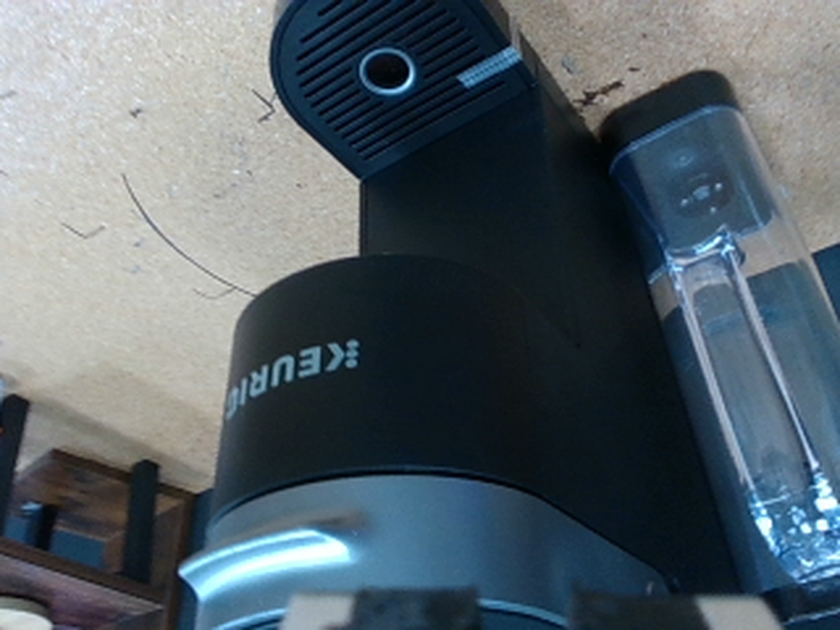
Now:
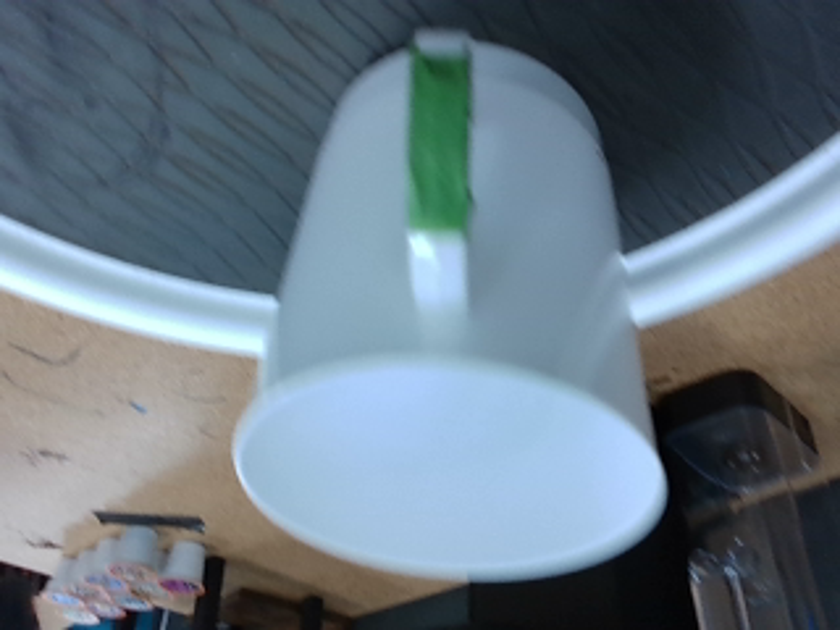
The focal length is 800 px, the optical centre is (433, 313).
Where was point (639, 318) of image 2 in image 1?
out of view
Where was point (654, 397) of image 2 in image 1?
[600, 116]
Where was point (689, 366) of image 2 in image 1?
[649, 61]
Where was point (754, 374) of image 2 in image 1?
[724, 78]
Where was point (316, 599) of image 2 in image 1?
[150, 465]
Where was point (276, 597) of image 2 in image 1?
[99, 463]
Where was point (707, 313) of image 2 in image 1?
out of view
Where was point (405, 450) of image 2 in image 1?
out of view
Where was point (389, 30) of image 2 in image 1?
out of view
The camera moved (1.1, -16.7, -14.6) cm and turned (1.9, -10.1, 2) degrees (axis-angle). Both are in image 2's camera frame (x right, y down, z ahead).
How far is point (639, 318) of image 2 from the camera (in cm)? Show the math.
Match in image 1: out of view, so can't triangulate
Depth by eye ≈ 21.1 cm
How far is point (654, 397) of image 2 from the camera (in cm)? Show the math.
Match in image 1: (600, 116)
Lens distortion: small
Without the rotation = (600, 116) rotated by (-1.9, 10.1, -2) degrees = (745, 126)
Shift in y = 126 − 397 = -271 px
Pixels from centre = 126 − 313 = -187 px
Depth = (focal length × move down − pixels from centre × move ahead) / shift = (800 × (-16.7) − (-187) × (-14.6)) / (-271) = (-13360 − 2730.2) / (-271) = -16090.2 / (-271) = 59.4 cm
